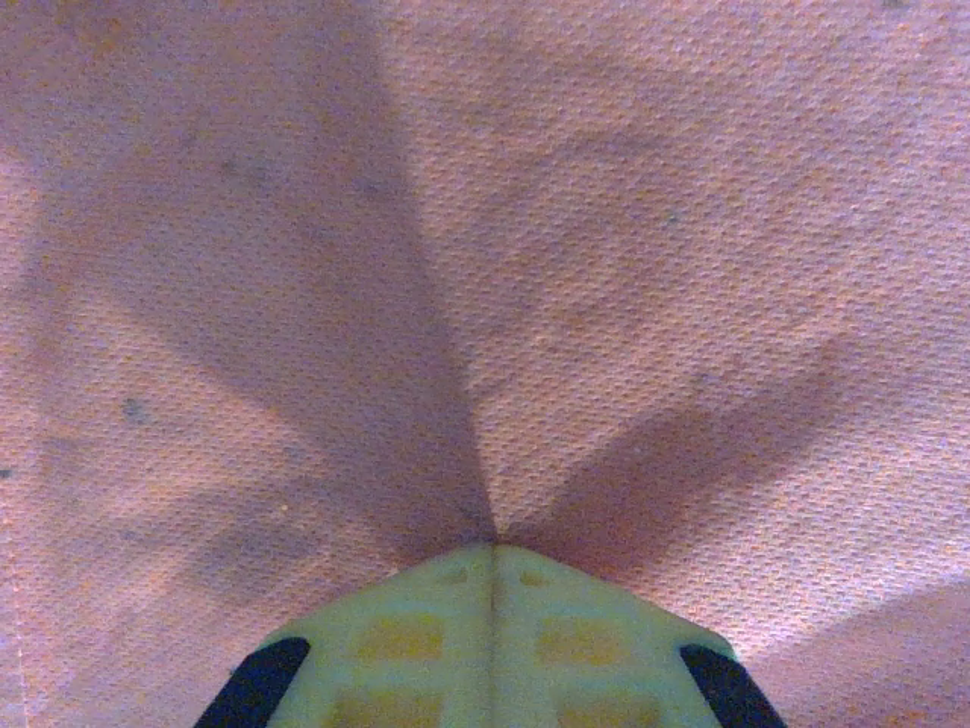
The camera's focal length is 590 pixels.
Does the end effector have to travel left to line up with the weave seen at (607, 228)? No.
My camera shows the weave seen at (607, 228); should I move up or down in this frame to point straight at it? Up.
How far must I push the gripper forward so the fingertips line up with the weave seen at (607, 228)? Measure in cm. ~1.3 centimetres.
